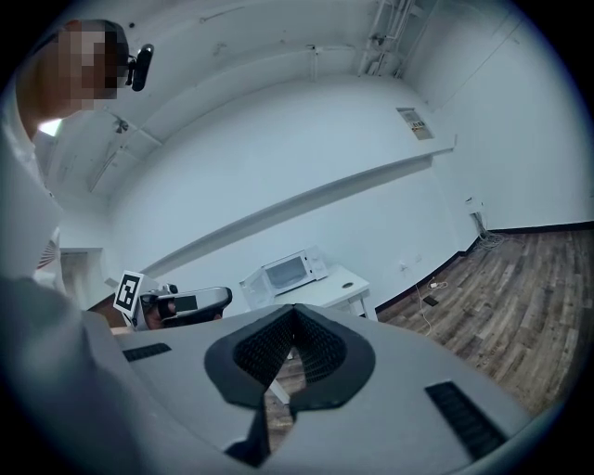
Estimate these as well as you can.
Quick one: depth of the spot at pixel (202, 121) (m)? 1.328 m.
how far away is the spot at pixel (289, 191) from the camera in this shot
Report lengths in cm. 125.0 cm.
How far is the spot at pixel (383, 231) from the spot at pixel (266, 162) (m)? 1.393 m.
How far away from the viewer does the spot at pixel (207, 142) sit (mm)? 1308 mm.
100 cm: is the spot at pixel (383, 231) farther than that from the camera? Yes.
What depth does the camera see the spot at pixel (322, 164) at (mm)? 1256 mm.
